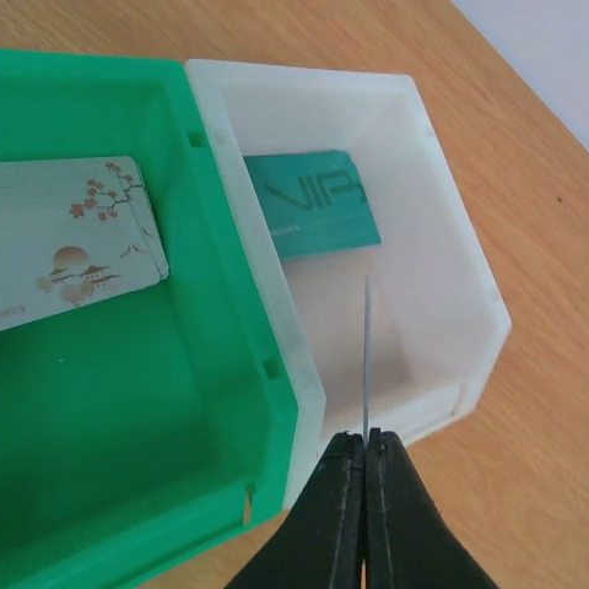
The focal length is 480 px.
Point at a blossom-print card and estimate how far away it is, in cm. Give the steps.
Location: (44, 260)
Edge pixels: (30, 182), (67, 309)
Apparent span = √((67 - 30)² + (309 - 182)²) = 132 px
Physical span ≈ 5.4 cm
Depth = focal length · physical span / apparent span = 480 · 5.4 / 132 = 19.6 cm
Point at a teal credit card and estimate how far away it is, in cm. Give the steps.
Location: (312, 196)
Edge pixels: (297, 153), (330, 252)
Apparent span = √((330 - 297)² + (252 - 153)²) = 104 px
Physical span ≈ 5.9 cm
Depth = focal length · physical span / apparent span = 480 · 5.9 / 104 = 27.2 cm
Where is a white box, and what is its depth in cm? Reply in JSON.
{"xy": [441, 319], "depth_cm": 26.2}
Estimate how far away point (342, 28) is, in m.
0.353
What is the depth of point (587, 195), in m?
0.460
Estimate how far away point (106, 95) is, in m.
0.173
